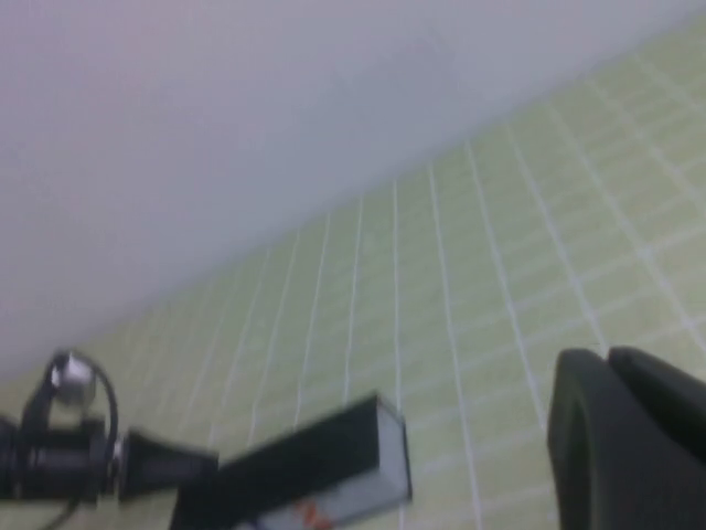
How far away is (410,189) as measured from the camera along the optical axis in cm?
78.9

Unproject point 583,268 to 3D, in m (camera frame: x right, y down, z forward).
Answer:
(0.166, -0.008, 0.481)

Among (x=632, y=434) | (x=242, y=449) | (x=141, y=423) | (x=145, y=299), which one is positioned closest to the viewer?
(x=632, y=434)

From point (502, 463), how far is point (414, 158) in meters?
0.521

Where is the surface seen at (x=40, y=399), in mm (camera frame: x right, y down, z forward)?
(-231, 89, 503)

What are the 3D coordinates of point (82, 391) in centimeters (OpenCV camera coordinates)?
(-21.2, 8.8, 53.2)

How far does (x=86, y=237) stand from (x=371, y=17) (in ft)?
1.651

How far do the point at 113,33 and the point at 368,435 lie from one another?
593 millimetres

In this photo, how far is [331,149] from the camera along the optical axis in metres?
0.841

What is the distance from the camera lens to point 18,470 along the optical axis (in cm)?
45.0

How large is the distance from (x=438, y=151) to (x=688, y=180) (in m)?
0.374

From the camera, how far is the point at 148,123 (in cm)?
83.6

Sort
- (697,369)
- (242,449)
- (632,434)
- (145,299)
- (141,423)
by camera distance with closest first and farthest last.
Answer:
(632,434) → (697,369) → (242,449) → (141,423) → (145,299)

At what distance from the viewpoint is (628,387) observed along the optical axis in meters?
0.098

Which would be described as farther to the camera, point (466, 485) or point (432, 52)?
point (432, 52)

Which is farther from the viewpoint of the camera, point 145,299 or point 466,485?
point 145,299

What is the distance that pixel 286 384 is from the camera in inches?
23.61

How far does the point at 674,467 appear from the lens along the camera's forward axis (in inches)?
2.90

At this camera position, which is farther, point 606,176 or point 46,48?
point 46,48

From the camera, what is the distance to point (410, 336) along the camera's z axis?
1.773ft

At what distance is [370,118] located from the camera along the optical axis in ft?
2.662

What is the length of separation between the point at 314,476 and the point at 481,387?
0.123 m

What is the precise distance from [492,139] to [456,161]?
0.047 metres
